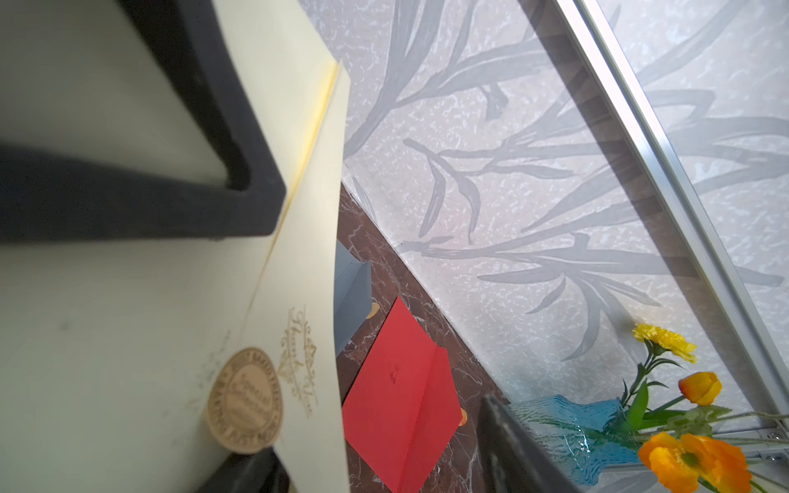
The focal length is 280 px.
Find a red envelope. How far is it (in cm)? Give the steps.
Position in the image: (401, 408)
Edge pixels: (358, 375), (457, 426)
Span in the image = sqrt((457 - 358)^2 + (426 - 375)^2) = 111 px
Physical span ≈ 15.2 cm
Distance from the camera = focal length * physical span / span in the image = 280 * 15.2 / 111 = 38.3 cm
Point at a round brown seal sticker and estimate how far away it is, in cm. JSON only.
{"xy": [245, 399], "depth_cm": 7.1}
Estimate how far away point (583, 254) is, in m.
0.473
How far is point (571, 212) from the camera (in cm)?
45.2
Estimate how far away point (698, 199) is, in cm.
36.0
